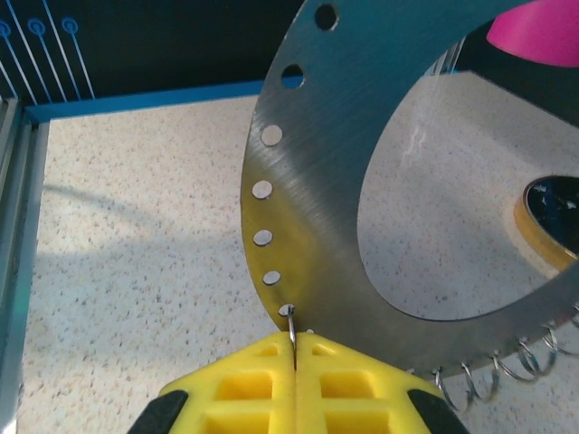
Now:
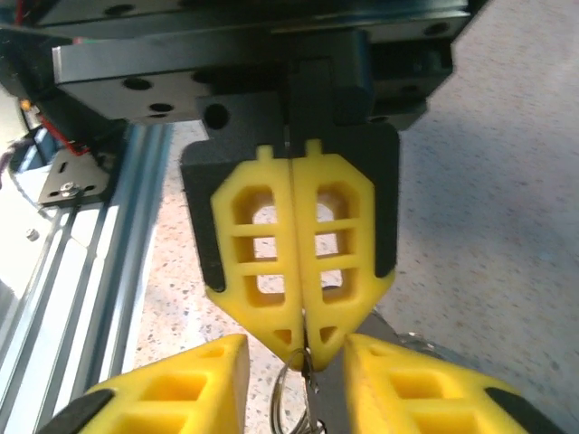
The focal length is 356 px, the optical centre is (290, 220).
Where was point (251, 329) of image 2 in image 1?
moved
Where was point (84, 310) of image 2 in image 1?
out of view
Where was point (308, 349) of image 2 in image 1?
moved
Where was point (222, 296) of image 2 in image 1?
moved
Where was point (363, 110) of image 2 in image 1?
moved
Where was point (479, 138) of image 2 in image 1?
[392, 254]
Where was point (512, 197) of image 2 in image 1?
[441, 315]
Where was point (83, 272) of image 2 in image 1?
out of view
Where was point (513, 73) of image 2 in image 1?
[398, 185]
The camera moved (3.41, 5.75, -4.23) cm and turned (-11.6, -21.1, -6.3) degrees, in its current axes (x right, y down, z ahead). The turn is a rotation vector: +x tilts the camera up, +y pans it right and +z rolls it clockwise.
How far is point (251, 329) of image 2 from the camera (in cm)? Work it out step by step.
Match in image 1: it moved, so can't triangulate
Estimated depth ≈ 9.6 cm
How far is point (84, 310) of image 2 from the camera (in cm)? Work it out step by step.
Match in image 1: out of view, so can't triangulate
Estimated depth ≈ 26.1 cm
